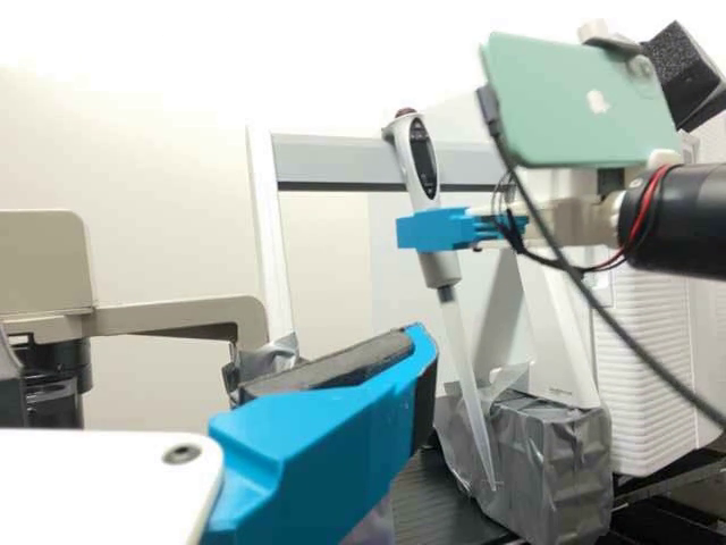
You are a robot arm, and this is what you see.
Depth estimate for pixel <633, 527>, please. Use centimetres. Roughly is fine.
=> Somewhere near 72 cm.
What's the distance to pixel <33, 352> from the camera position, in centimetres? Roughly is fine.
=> About 32 cm from the camera.
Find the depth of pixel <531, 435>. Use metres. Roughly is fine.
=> Estimated at 0.44 m.
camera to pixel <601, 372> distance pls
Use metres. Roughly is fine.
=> The depth is 0.49 m.
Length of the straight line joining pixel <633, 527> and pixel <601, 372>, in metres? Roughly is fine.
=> I'd say 0.38 m.
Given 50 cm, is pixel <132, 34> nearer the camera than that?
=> No
